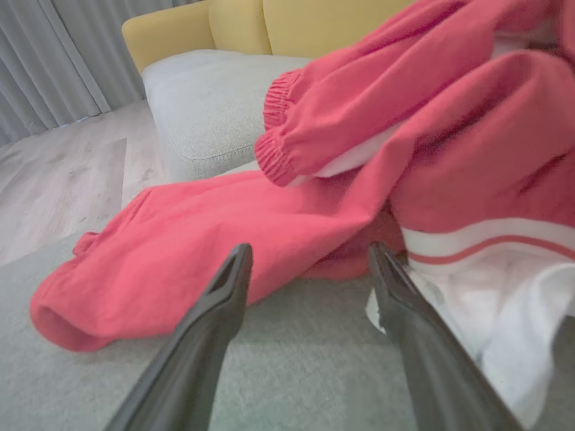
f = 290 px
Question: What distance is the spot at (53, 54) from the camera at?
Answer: 2736 mm, roughly.

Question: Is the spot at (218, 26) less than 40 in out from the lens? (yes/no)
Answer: No

